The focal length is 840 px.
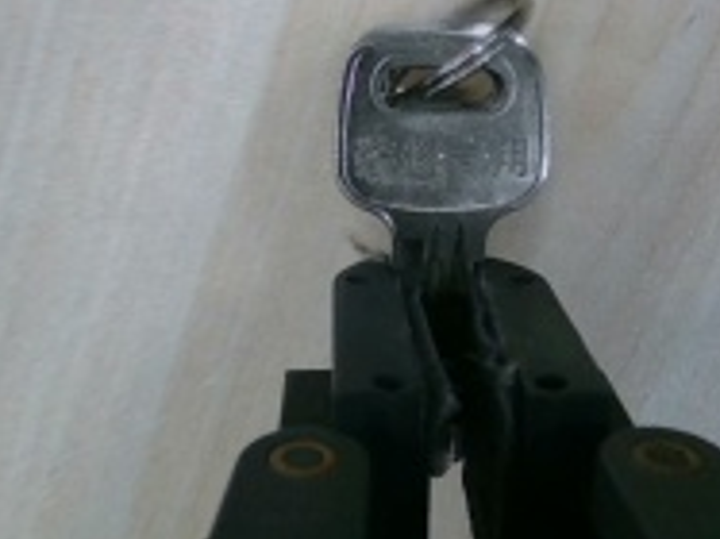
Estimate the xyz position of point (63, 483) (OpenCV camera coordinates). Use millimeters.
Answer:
(-45, 32, 126)

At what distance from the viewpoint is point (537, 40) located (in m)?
0.112

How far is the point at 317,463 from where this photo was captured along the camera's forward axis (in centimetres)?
7.3

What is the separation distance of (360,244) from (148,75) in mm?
38

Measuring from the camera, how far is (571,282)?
118 mm

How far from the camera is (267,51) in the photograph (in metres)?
0.114

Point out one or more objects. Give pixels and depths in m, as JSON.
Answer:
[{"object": "silver key", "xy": [440, 152], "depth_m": 0.093}]

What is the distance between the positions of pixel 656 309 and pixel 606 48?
0.037 meters

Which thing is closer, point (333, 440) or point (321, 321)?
point (333, 440)

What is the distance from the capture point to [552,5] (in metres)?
0.111

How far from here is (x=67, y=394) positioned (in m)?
0.123

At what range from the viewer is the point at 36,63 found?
0.378ft

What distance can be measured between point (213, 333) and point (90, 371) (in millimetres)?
19

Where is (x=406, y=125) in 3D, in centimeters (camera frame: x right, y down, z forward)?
(0.5, -1.6, 9.3)

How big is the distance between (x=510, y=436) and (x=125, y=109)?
7.2 centimetres

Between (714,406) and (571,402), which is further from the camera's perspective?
(714,406)

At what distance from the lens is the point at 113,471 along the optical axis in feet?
0.411
